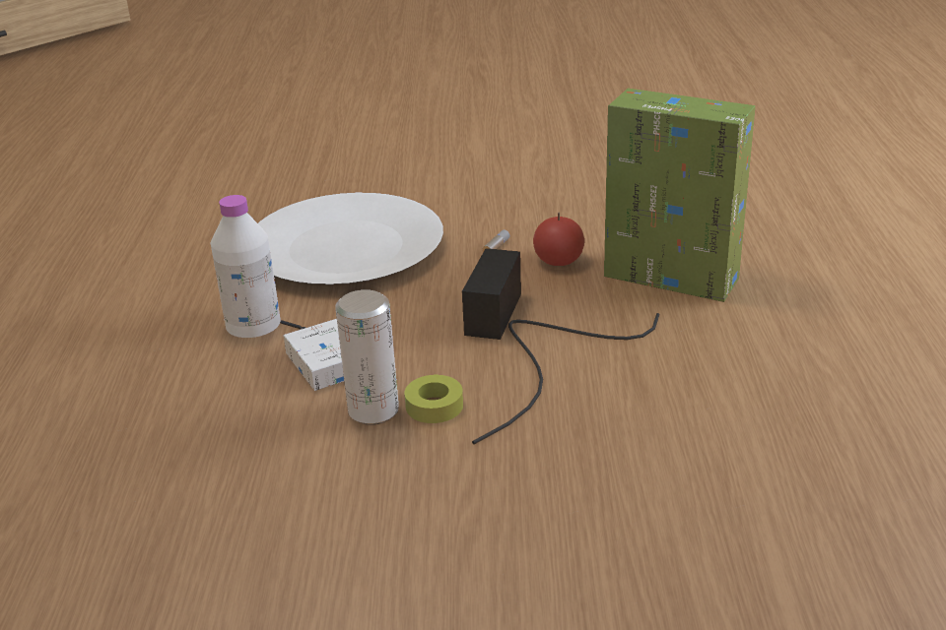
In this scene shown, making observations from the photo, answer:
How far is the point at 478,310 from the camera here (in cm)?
127.1

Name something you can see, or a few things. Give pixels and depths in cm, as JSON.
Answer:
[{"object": "plate", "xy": [350, 237], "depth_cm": 150.7}]

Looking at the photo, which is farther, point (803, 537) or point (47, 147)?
point (47, 147)

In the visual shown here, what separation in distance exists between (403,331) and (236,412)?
0.225m

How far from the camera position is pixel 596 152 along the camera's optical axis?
1729 mm

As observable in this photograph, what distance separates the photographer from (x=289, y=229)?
152.3 centimetres

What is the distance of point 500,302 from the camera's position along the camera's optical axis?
1261 mm

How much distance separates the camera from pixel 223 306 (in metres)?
1.305

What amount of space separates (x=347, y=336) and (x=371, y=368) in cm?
4.2

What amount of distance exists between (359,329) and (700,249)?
44.6 cm

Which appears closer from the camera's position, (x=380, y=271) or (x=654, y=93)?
(x=654, y=93)

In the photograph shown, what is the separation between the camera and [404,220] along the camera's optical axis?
1.531 meters

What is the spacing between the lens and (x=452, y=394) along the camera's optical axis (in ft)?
3.818

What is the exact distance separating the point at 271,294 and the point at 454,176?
460mm

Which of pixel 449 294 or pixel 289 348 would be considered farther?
pixel 449 294

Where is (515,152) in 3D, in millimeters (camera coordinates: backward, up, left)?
(-1741, 252, -66)

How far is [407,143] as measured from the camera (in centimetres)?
178.8

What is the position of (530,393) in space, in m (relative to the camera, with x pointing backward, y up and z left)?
(-1.193, -0.083, -0.061)
